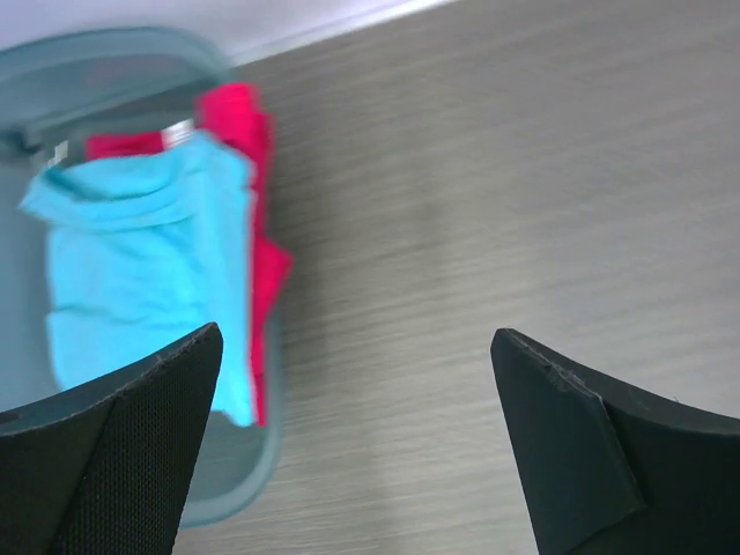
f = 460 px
Is the robot's gripper left of the cloth at x=147, y=243 in this frame? nope
Going by the picture alone, is the translucent blue-grey tub at x=73, y=87 up or down from the cloth at x=147, y=243? One word. up
Which horizontal direction in the frame should the gripper slide to line up with the translucent blue-grey tub at x=73, y=87? left
